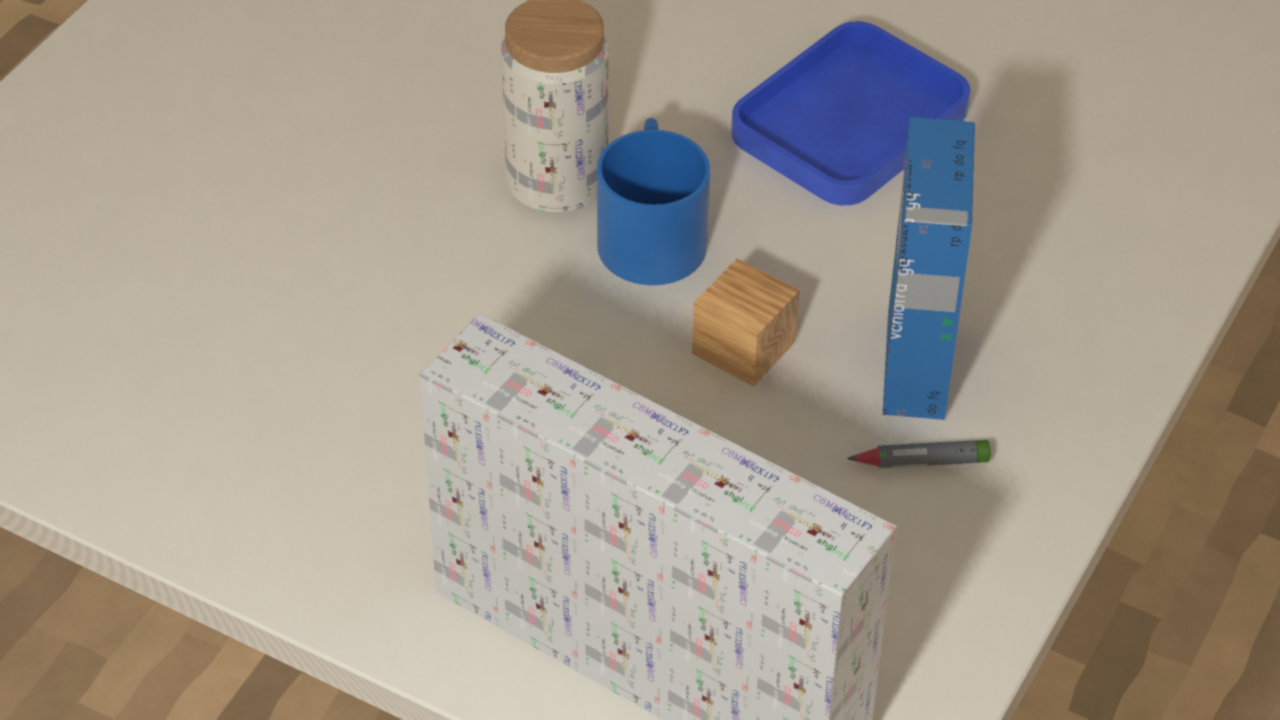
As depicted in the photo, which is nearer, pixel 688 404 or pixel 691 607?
pixel 691 607

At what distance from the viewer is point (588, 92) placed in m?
1.880

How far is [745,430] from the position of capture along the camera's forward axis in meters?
1.824

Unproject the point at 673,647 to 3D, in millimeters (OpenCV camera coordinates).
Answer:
(20, 170, 1603)

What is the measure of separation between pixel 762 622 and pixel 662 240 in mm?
423

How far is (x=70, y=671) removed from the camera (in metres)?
2.747

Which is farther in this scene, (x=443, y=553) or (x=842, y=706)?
(x=443, y=553)

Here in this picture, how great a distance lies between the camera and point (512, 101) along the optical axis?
6.215 feet

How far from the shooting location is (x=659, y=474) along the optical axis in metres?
1.524

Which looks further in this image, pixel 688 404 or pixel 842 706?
pixel 688 404

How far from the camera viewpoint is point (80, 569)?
2.835m

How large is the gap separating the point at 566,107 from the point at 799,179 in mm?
199

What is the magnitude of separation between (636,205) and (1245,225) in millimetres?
451

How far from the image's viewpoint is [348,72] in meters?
2.062

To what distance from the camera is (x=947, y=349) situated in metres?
1.779

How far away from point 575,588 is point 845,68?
60.1 centimetres

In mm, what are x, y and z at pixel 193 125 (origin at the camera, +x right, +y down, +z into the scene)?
(-332, -175, 2021)
